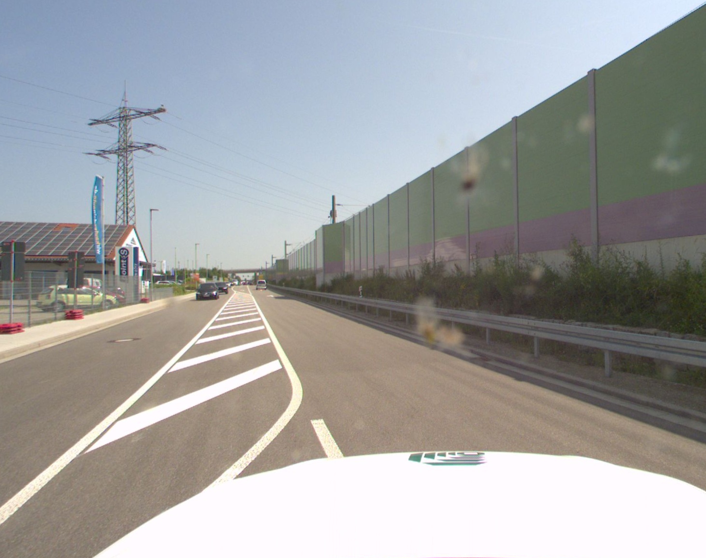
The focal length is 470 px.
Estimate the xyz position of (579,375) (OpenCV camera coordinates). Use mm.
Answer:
(3621, 1517, 6893)

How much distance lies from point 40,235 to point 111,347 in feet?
180

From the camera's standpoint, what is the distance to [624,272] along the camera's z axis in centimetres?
921

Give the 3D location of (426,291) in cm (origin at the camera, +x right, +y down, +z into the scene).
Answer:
(302, 51, 1828)

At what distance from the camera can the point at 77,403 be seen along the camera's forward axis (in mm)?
7122

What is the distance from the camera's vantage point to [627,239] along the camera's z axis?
400 inches

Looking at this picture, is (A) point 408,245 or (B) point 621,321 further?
(A) point 408,245

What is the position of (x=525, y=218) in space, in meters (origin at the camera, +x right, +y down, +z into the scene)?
(5.64, -1.95, 14.37)

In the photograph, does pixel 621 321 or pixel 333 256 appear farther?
pixel 333 256

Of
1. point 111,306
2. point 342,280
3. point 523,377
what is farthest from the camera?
point 342,280

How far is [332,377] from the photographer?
7658 millimetres

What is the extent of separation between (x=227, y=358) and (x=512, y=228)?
9.98 m

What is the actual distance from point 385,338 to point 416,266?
12.6 meters

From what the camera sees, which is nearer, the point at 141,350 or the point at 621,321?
the point at 621,321

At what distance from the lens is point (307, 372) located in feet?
27.0

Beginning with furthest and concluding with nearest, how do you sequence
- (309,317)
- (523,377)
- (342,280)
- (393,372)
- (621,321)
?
(342,280), (309,317), (621,321), (393,372), (523,377)

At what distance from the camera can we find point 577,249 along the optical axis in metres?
10.3

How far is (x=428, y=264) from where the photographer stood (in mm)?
21474

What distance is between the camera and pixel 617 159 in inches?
410

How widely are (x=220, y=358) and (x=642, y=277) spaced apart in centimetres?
915

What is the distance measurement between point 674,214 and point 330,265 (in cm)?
3733

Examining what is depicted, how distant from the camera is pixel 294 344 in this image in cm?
1202

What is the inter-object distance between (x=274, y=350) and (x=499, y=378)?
5512 mm
